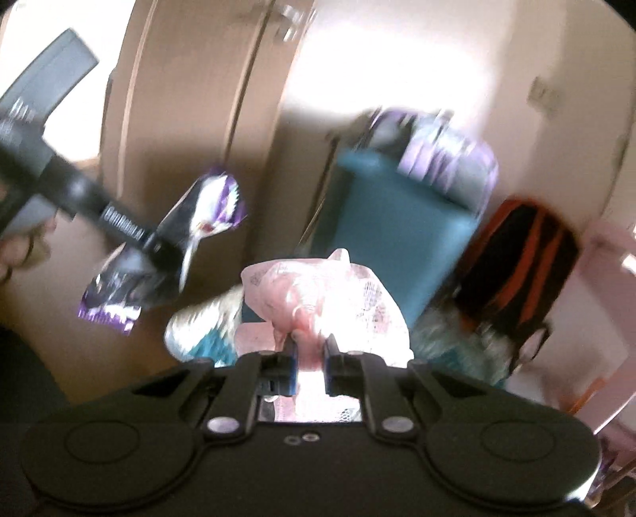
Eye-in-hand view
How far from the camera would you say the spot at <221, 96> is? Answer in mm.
About 764 millimeters

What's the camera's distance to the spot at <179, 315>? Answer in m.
About 0.520 meters

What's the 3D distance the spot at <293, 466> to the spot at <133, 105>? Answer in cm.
About 121.3 centimeters

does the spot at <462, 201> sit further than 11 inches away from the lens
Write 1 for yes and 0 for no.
1

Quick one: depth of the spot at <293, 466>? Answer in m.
About 0.045 meters

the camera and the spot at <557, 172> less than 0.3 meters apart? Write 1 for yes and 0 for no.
0

